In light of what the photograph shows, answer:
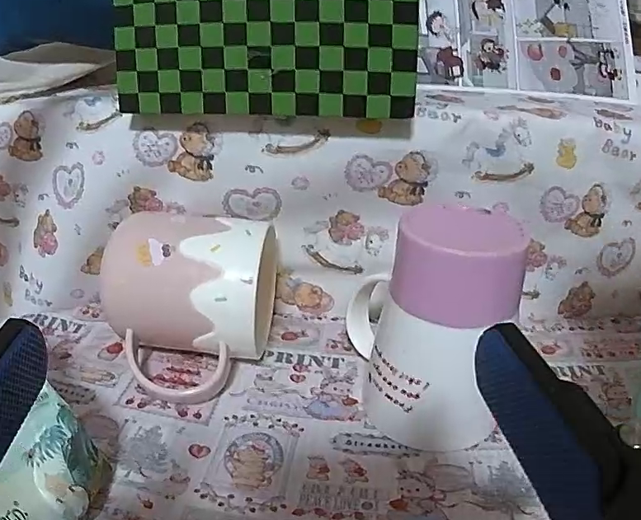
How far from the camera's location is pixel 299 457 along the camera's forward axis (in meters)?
0.232

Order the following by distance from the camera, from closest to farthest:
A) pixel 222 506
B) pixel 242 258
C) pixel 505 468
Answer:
pixel 222 506 → pixel 505 468 → pixel 242 258

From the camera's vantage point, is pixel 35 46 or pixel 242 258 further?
pixel 35 46

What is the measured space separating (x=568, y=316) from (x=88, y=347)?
335 millimetres

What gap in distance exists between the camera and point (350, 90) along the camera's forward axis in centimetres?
26.3

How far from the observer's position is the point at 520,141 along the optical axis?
290mm

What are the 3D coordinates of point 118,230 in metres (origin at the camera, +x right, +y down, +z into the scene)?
(-0.114, -0.015, 0.272)

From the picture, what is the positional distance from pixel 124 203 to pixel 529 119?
10.37 inches

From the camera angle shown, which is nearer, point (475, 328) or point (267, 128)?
point (475, 328)

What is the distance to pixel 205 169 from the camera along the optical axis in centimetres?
29.8

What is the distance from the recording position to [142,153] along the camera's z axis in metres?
0.293

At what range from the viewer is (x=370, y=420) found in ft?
0.838

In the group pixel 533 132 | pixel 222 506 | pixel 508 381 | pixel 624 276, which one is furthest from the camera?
pixel 624 276

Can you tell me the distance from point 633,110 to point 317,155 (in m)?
0.263

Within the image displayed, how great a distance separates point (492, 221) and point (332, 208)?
11.2 centimetres

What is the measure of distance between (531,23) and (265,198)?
262mm

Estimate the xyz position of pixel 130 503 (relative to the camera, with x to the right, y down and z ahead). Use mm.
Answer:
(-78, 110, 193)

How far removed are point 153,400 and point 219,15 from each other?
213mm

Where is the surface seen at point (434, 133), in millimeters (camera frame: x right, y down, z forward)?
(69, -73, 290)

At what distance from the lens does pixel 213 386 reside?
0.256 m

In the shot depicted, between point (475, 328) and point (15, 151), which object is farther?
point (15, 151)

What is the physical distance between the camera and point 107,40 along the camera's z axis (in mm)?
324

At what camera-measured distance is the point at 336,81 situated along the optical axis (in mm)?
261
